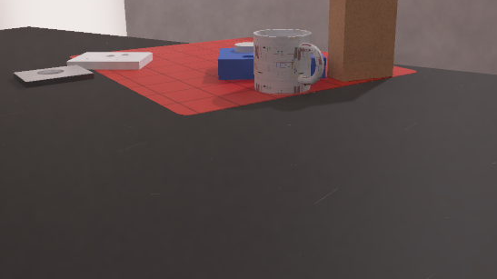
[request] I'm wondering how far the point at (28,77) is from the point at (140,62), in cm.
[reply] 17.0
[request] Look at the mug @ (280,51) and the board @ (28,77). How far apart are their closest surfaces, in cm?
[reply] 24.4
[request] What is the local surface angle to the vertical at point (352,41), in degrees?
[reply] 0
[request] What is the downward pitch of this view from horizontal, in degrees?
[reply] 19
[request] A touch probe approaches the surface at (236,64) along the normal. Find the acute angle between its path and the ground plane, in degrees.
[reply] 0
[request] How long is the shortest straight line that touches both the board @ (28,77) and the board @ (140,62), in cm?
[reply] 0.8
